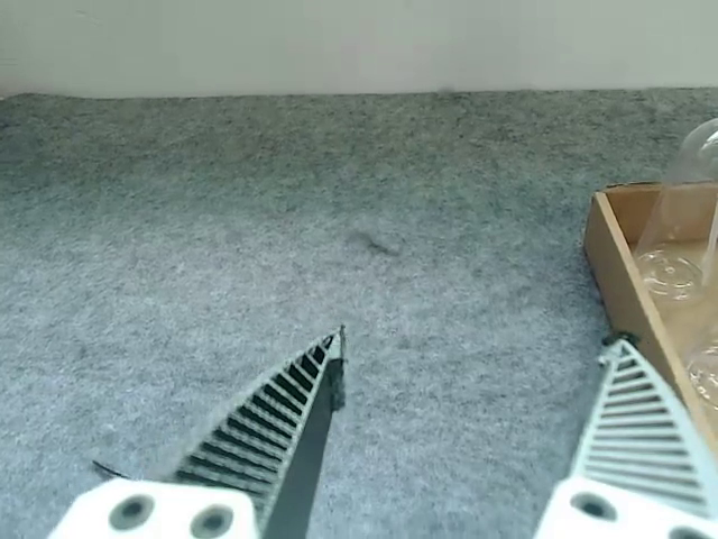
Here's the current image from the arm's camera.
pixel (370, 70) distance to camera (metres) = 0.438
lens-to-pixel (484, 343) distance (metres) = 0.265
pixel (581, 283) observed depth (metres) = 0.284
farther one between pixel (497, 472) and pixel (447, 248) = pixel (447, 248)
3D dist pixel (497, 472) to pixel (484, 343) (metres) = 0.066
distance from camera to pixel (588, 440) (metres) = 0.089
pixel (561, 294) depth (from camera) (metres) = 0.280
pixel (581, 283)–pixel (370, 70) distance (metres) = 0.262
